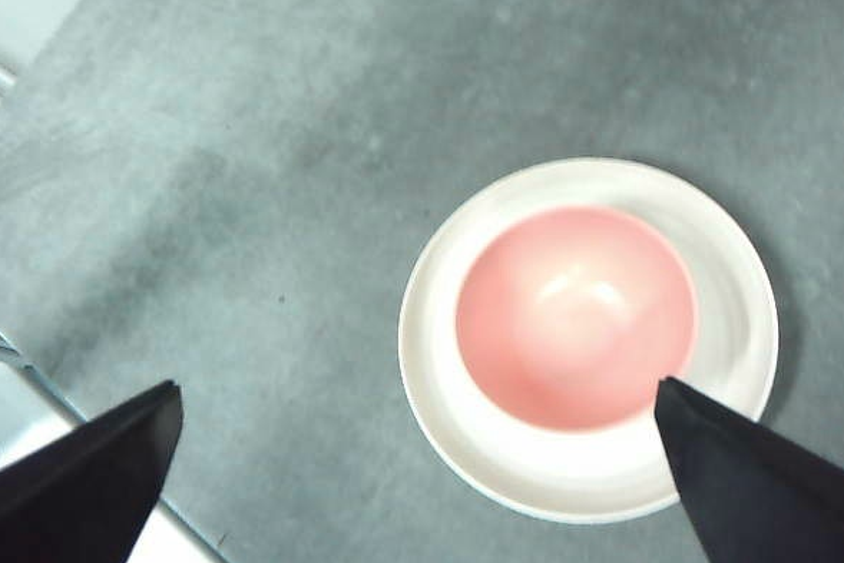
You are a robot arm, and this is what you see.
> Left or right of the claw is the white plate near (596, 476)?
right
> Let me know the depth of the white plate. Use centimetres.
33.4
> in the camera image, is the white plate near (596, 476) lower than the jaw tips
yes
